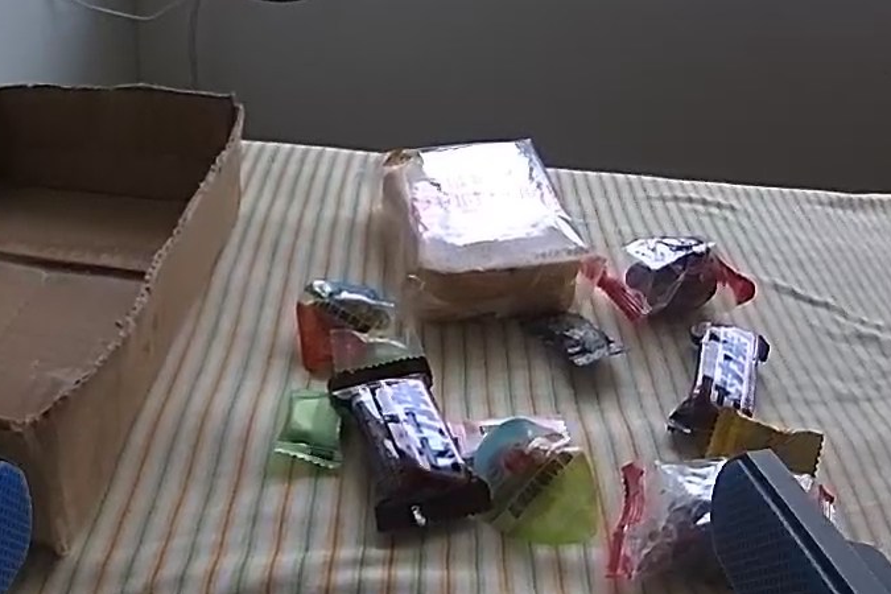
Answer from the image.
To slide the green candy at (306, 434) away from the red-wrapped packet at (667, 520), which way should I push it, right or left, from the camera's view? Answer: Left.
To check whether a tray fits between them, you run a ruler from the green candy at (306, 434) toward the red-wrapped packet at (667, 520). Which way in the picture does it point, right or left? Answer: Right.
